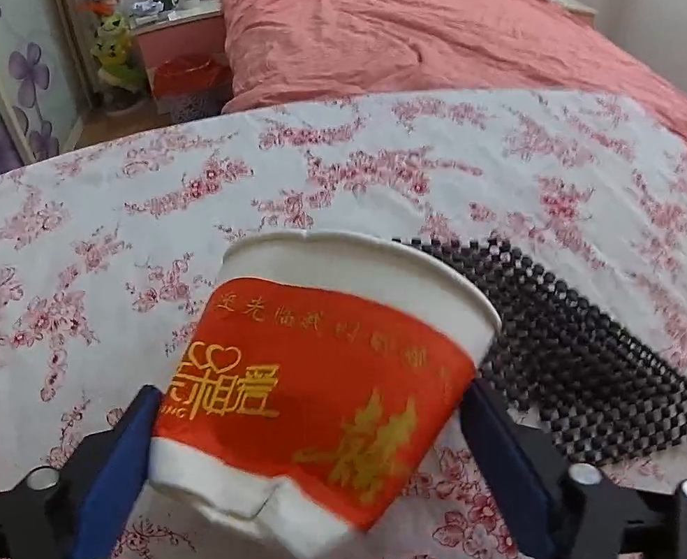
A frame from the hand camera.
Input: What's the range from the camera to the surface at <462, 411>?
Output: 0.110 m.
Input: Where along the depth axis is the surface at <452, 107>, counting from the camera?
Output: 0.271 m.
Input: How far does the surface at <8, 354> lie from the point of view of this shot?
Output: 0.144 m.
